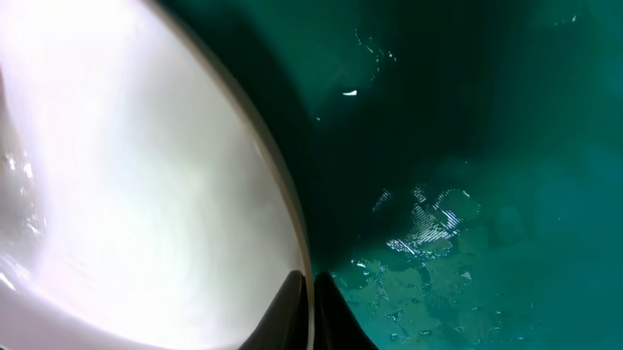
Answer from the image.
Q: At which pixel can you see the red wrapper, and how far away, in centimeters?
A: red wrapper not found
Q: Ranking the plate @ (136, 194) and the surface at (129, 276) by distance from the camera, which comes out farther?
A: surface at (129, 276)
